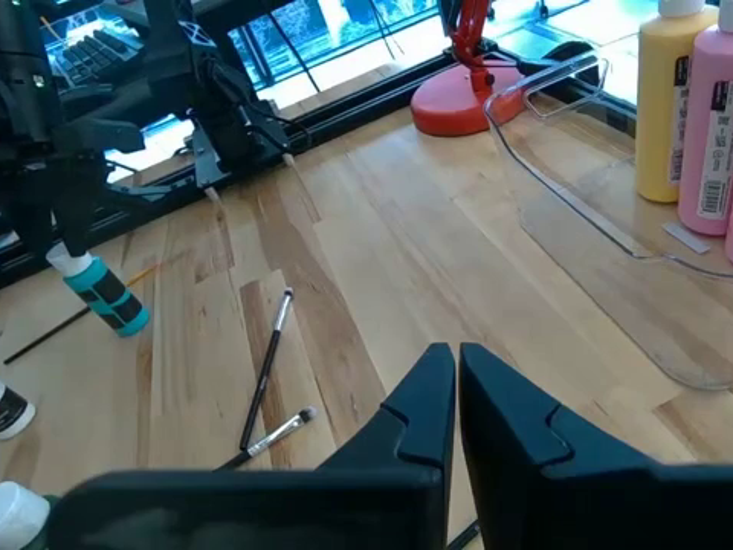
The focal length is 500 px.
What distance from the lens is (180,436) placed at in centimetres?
37.9

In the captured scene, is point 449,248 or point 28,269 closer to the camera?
point 449,248

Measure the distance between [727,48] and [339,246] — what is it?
338 mm

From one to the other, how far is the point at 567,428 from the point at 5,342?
2.103 feet

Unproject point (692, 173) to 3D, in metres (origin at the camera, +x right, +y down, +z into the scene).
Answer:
(0.226, -0.071, 0.322)

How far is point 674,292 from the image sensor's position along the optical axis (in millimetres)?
320

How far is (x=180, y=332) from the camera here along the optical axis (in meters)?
0.470

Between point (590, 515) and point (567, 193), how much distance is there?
42.9 centimetres

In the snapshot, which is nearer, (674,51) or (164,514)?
(164,514)

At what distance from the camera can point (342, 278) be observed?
1.477 ft

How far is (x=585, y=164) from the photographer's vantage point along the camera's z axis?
0.453m

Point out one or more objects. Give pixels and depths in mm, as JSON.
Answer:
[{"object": "bottle", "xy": [101, 291], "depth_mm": 459}]

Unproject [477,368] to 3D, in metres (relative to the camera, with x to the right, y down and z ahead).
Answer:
(0.020, 0.017, 0.086)

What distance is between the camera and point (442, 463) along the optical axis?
58 millimetres

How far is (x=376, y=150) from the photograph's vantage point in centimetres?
60.6

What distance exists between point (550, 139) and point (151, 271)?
1.492ft

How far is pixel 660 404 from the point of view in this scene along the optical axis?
271 millimetres

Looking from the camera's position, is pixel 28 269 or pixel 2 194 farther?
pixel 28 269
